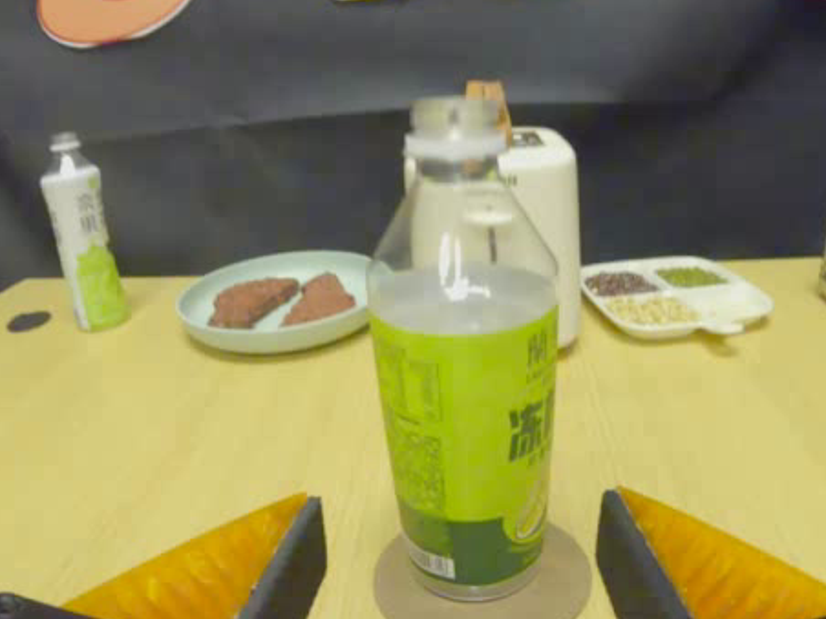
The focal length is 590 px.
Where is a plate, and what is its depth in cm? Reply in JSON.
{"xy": [262, 340], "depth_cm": 42.2}
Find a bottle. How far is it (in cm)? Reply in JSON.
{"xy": [465, 272], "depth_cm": 15.9}
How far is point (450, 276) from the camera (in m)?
0.159
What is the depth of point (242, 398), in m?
0.370
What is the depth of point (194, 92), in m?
0.636
